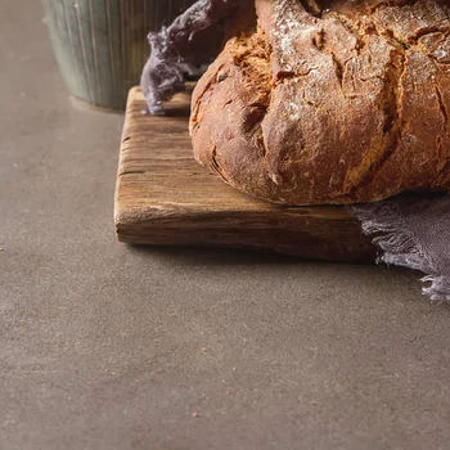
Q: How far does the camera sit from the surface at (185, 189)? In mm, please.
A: ~587 mm.
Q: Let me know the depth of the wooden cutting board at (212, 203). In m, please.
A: ~0.578 m.
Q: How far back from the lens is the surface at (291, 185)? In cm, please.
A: ~56.5 cm.
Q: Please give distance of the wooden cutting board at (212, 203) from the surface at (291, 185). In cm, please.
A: ~3.2 cm.
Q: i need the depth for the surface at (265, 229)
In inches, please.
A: ~22.7 in.
